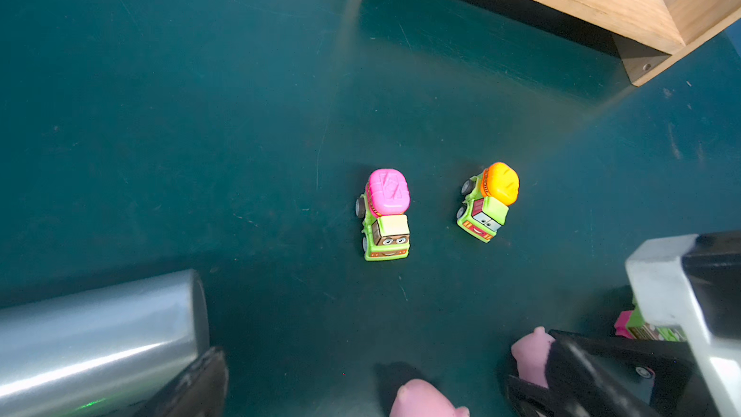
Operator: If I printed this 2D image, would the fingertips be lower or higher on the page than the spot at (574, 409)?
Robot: Higher
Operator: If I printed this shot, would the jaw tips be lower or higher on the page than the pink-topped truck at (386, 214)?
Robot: Lower
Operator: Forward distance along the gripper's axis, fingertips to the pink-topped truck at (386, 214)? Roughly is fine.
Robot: 4 in
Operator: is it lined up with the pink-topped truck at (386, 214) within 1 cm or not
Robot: No
